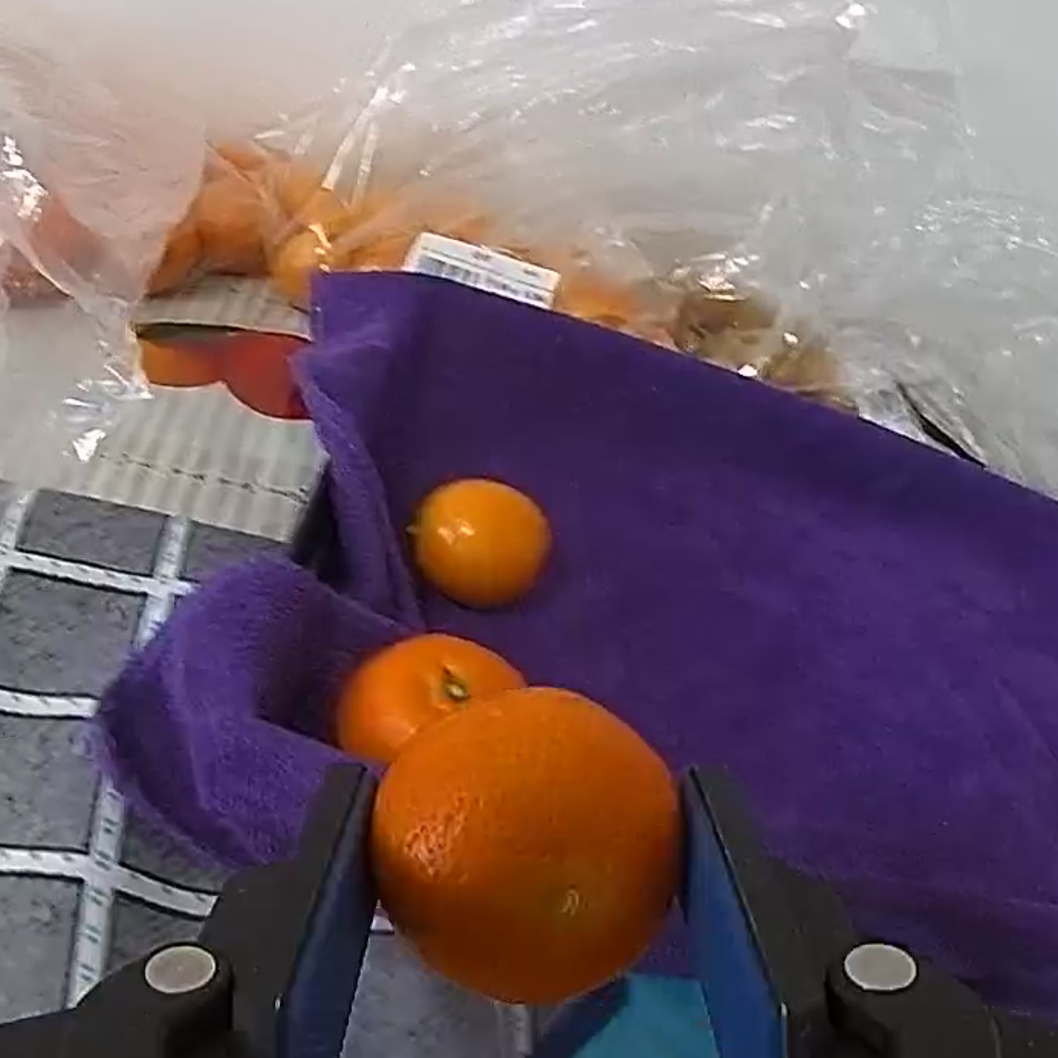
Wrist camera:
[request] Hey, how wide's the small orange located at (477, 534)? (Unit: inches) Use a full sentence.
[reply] The physical width of the small orange located at (477, 534) comes out to 1.4 in.
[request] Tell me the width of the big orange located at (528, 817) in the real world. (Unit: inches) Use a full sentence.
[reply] The estimated width of the big orange located at (528, 817) is 1.4 in.
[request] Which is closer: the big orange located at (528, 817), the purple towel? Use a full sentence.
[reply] Measured from the camera, the closer of the big orange located at (528, 817) and the purple towel is the big orange.
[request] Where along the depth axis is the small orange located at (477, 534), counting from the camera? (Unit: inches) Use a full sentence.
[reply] From the lens, the small orange located at (477, 534) is about 9.1 in away.
